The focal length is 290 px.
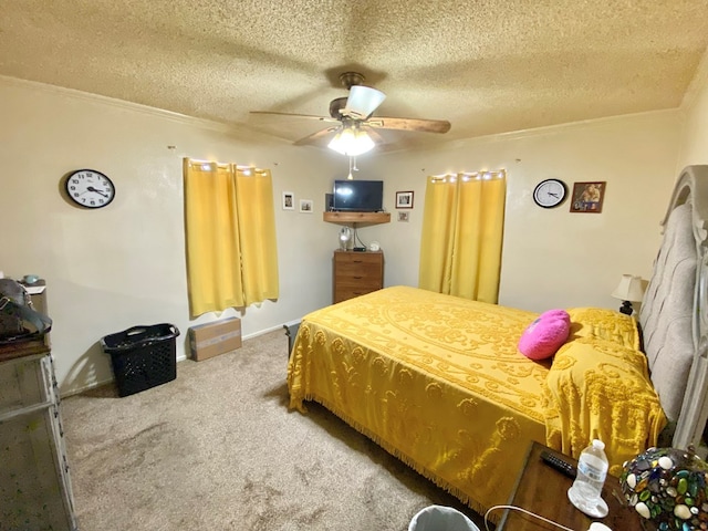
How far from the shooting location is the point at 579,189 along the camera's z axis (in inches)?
107

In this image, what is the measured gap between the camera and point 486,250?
3252mm

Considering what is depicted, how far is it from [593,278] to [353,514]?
2.79 meters

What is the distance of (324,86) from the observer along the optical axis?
2.03 meters

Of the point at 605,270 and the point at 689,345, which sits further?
the point at 605,270

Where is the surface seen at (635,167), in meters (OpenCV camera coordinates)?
(2.35, -0.82, 2.46)

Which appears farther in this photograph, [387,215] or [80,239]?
[387,215]

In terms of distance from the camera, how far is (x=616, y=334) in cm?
165

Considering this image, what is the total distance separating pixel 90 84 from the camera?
207 cm

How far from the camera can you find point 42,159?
213cm

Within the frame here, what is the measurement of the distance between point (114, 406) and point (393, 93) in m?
3.14

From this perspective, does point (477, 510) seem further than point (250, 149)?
No

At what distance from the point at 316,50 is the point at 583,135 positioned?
248 cm

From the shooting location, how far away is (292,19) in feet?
4.36

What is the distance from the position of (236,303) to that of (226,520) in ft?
7.06

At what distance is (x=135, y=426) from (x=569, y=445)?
8.41ft

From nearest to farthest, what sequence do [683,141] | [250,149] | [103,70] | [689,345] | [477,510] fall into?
[689,345]
[477,510]
[103,70]
[683,141]
[250,149]

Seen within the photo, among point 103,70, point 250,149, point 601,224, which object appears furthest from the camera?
point 250,149

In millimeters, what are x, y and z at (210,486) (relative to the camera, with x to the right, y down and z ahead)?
(-788, 1215, 1622)

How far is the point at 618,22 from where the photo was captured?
1.29 meters

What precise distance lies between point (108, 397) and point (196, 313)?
93 centimetres

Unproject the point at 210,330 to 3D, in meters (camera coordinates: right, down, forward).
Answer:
(-1.48, 0.67, 3.05)

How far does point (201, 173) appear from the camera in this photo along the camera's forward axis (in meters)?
2.90
